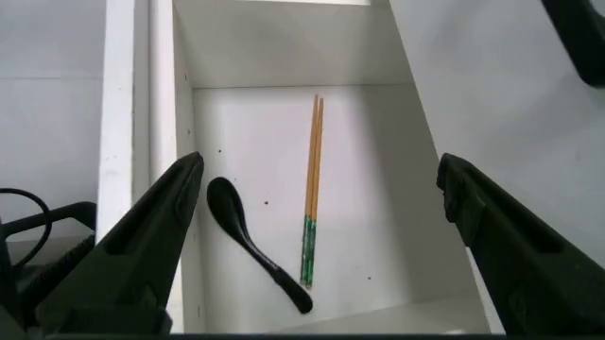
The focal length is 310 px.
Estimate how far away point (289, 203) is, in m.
0.36
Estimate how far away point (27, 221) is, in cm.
44.8
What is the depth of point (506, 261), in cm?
8.2
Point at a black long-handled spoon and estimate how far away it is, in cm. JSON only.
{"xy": [225, 206], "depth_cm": 34.0}
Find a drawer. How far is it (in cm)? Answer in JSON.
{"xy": [219, 64], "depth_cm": 34.8}
